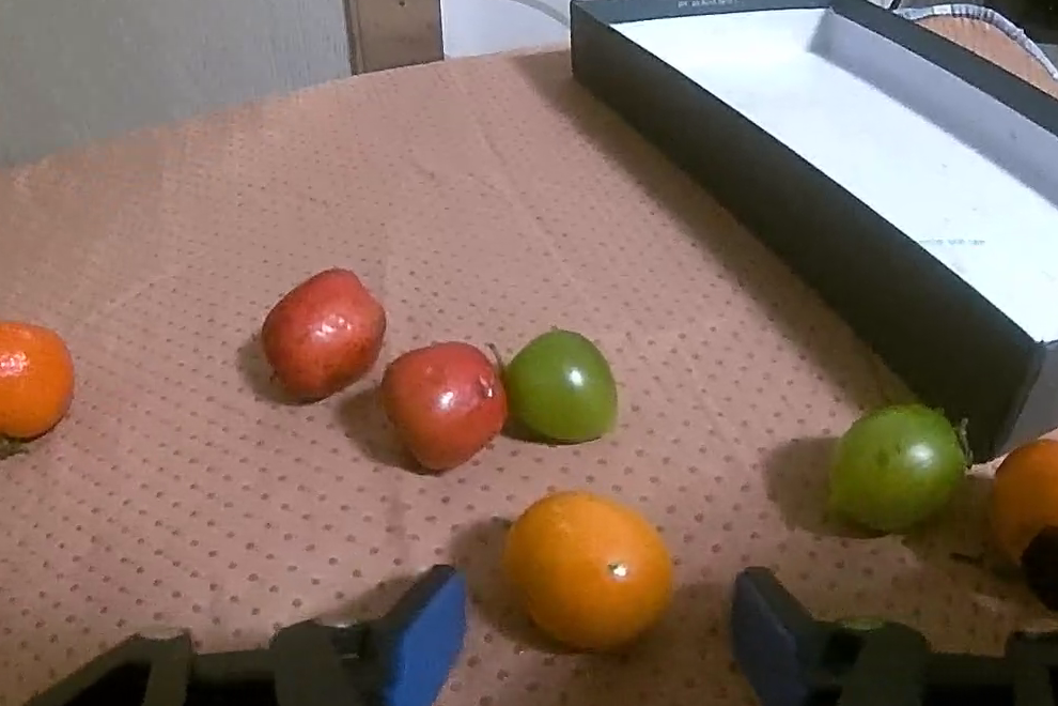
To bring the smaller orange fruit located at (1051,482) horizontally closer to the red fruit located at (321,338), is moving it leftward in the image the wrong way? no
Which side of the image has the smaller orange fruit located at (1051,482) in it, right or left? right
